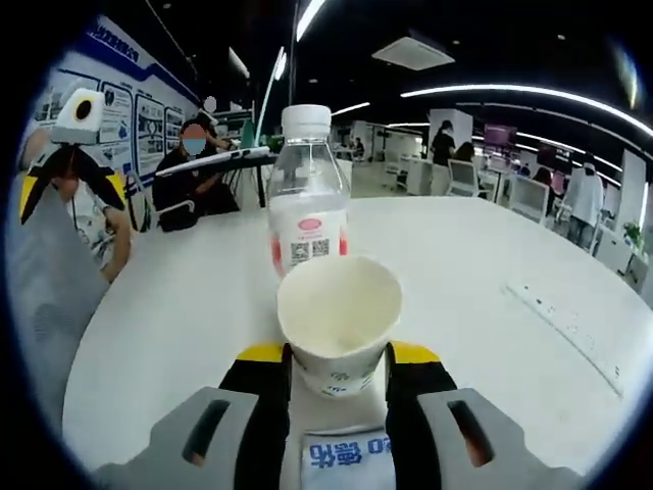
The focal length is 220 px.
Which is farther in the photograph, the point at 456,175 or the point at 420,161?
the point at 420,161

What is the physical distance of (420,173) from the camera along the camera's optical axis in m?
3.677

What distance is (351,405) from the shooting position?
0.116 metres

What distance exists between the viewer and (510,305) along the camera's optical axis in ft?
0.641

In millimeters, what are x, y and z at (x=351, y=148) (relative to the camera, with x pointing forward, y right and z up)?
(5389, 403, 2706)

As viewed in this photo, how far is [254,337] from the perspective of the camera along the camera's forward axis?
167 mm

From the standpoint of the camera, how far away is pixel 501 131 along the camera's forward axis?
2082 mm

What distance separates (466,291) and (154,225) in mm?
682

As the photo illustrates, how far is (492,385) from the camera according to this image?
11.2cm

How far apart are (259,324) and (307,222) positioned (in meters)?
0.117

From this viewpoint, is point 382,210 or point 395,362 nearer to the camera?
point 395,362

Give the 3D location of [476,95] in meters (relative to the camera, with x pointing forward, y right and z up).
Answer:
(3.348, 3.401, 3.699)

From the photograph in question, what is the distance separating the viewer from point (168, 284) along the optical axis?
0.218 m

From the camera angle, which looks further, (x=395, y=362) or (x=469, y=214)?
(x=469, y=214)

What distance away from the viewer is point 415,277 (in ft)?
0.847

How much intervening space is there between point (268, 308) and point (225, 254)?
0.146 meters

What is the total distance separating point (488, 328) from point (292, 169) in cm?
23.1
